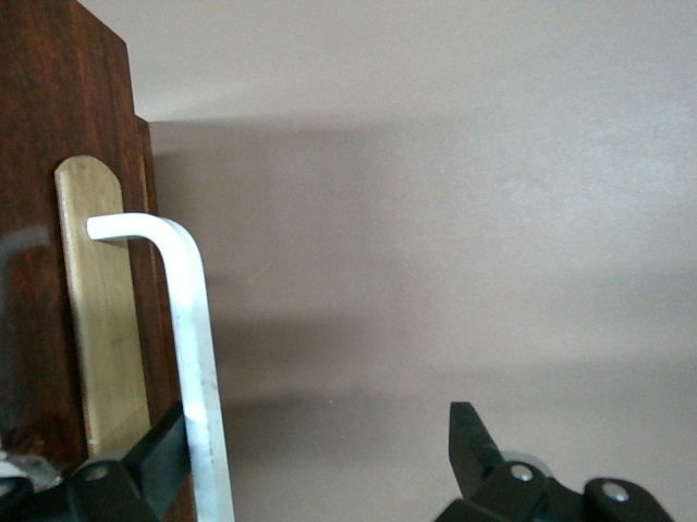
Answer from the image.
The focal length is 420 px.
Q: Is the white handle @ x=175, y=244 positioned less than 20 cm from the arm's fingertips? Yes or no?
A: yes
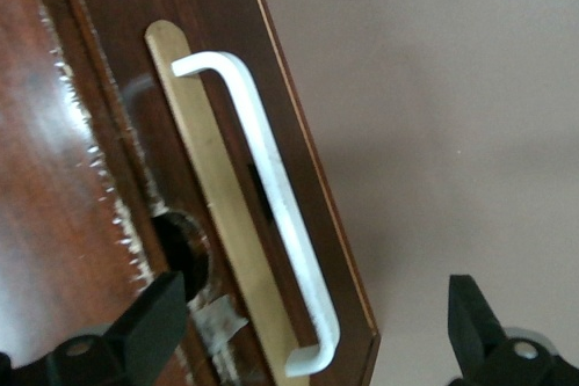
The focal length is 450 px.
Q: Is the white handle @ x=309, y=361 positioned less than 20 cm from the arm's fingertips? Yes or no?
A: yes
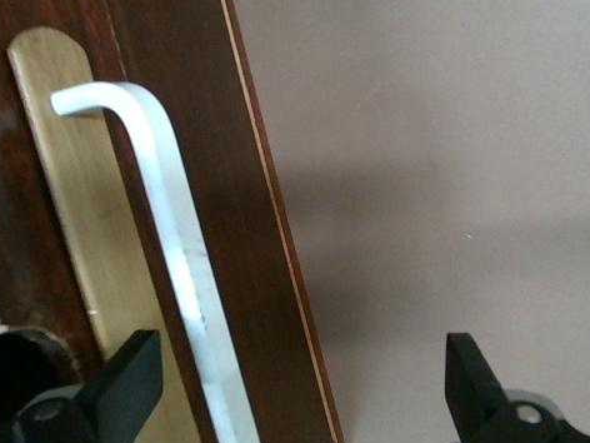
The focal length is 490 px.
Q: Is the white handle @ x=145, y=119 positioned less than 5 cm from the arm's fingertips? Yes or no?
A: no
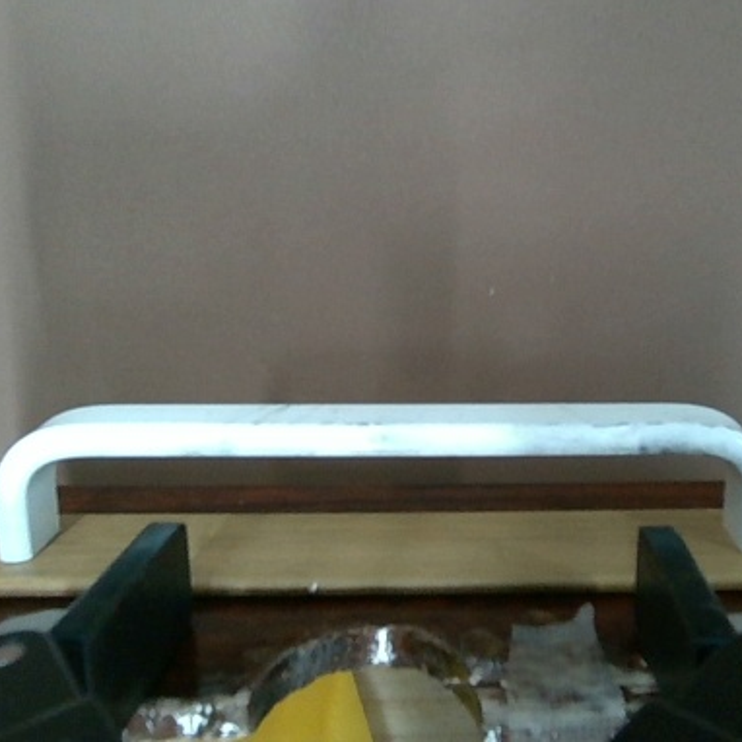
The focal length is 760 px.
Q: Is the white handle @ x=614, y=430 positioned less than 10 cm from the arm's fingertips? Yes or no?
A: yes
